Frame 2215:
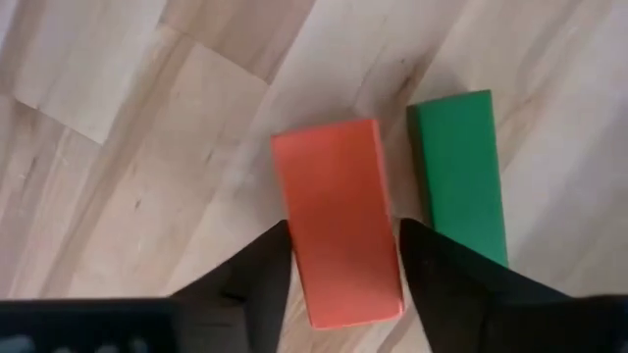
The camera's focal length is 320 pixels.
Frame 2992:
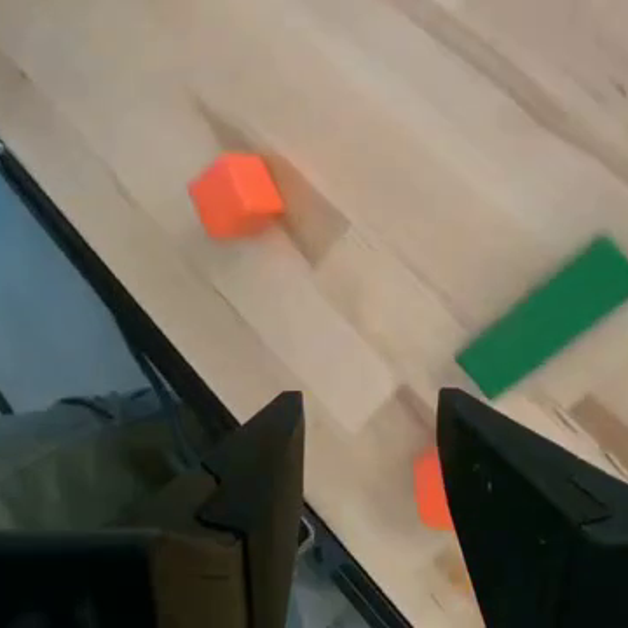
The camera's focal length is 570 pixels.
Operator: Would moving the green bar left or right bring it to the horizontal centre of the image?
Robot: left
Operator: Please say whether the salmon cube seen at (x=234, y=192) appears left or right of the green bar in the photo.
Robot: left
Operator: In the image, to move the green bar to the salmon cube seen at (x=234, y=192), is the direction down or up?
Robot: up
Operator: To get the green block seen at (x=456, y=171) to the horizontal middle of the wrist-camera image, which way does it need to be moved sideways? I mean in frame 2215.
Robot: left
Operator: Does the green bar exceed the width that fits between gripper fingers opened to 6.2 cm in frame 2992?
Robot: No
